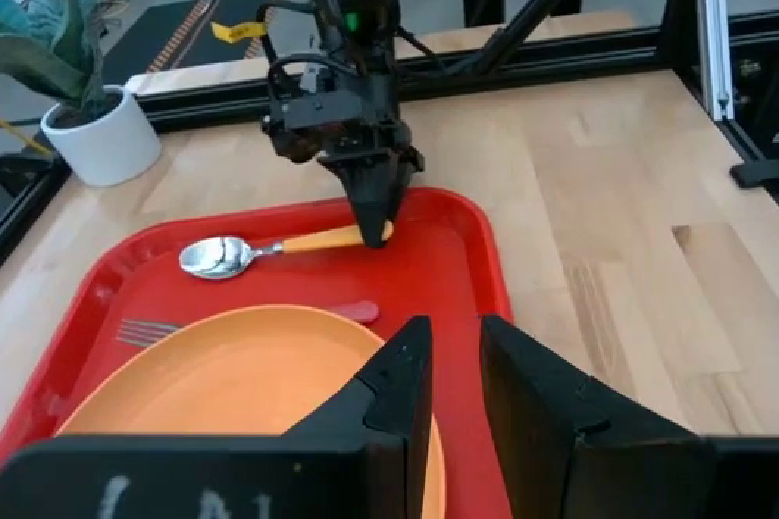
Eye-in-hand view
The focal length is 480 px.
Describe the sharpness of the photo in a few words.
Slightly soft and low-resolution.
How far to the side of the end effector does the handle at <331, 235> lie? (Unit: cm) Positive means right.
-8.2
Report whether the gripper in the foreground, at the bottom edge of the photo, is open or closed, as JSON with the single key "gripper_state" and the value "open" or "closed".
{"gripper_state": "open"}
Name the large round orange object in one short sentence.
It is a plate.
gripper pushed 50 cm where it points... still short of the handle at <331, 235>?
no
